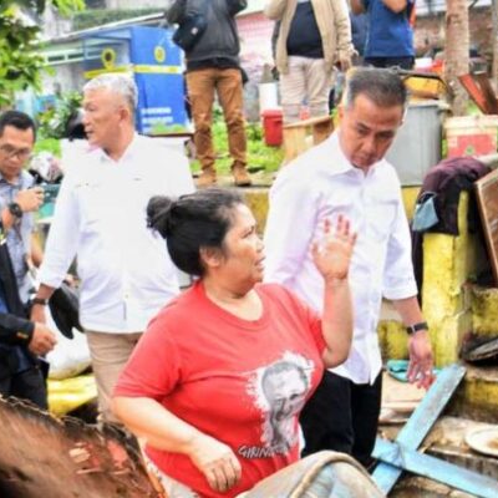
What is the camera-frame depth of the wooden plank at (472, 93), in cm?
741.0
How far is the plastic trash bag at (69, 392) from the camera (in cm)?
476.0
